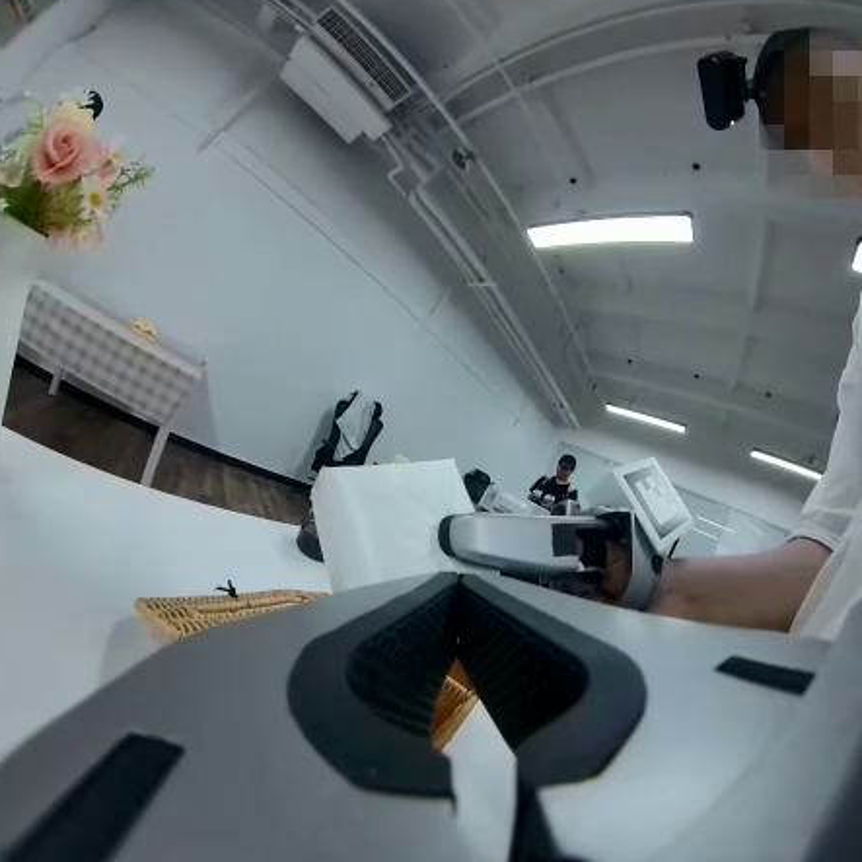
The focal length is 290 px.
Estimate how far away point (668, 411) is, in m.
4.487
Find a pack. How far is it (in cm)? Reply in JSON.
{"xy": [390, 522], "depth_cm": 14.9}
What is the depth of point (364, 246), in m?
2.310
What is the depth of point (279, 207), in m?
1.726
